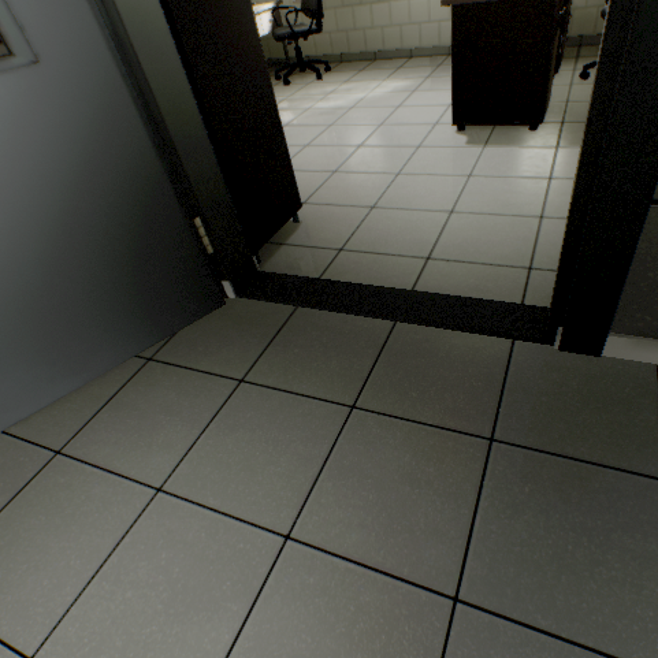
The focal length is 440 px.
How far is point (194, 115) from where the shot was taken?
6.16ft

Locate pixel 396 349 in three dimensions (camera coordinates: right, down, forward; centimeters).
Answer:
(28, 9, 179)

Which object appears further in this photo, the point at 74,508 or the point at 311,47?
the point at 311,47

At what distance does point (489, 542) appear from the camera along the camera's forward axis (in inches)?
45.4

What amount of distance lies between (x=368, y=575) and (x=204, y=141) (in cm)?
177

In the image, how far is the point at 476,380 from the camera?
1.58m

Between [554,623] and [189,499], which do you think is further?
[189,499]

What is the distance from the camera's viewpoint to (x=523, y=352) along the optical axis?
1636 millimetres

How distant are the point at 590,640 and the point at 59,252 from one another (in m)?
2.00

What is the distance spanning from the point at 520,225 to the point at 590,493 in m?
1.56

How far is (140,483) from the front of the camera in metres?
1.55

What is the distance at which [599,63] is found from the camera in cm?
103

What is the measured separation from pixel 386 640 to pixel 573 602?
1.55 ft

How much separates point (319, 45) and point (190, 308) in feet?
18.3

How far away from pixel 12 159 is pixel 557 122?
11.4ft

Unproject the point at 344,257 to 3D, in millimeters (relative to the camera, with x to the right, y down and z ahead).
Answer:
(93, -382, 2388)

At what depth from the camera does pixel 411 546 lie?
3.91 feet

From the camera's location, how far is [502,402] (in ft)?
4.87

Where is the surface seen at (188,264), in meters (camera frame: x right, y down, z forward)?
(-0.61, -0.28, 2.00)

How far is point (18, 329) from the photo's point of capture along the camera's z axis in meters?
1.71

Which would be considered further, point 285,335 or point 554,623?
point 285,335

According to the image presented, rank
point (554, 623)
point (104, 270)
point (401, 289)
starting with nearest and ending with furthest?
point (554, 623) → point (104, 270) → point (401, 289)

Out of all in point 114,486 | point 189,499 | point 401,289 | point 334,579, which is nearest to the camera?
point 334,579
